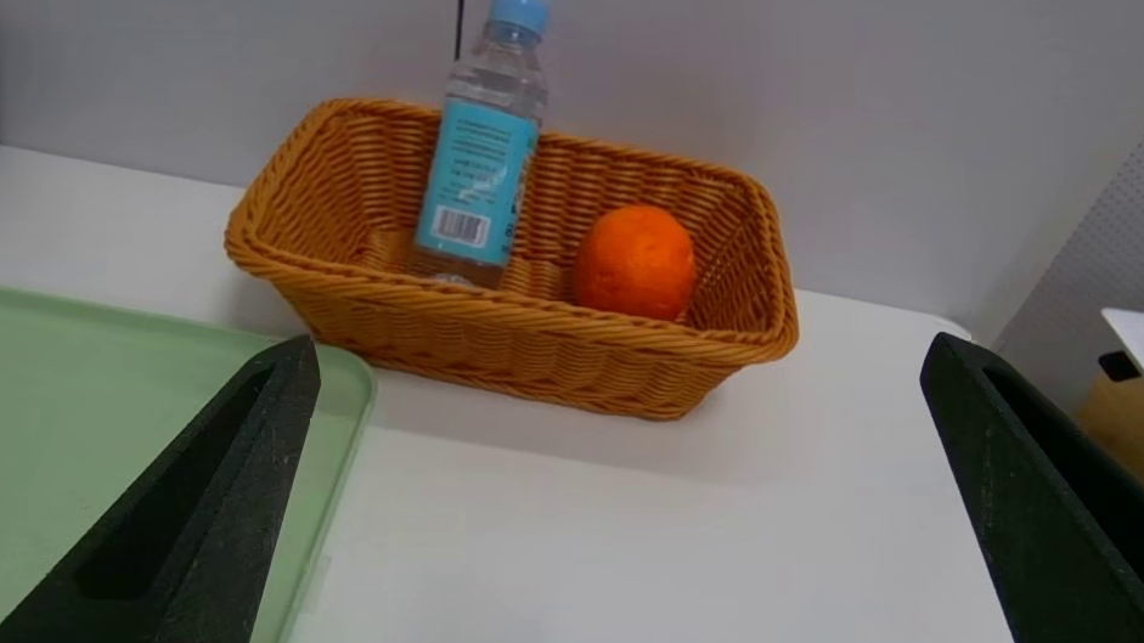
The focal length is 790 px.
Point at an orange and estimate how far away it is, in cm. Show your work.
Pixel: (637, 251)
Edge pixels: (578, 252), (694, 267)
Span in the image = sqrt((694 - 578)**2 + (267 - 252)**2) = 117 px
Actual span ~ 6.8 cm
Depth = focal length * actual span / span in the image = 790 * 6.8 / 117 = 45.9 cm
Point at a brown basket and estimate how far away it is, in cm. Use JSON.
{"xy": [325, 220], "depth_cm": 49.0}
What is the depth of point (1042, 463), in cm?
9.7
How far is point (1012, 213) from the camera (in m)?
0.547
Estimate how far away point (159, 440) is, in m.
0.398
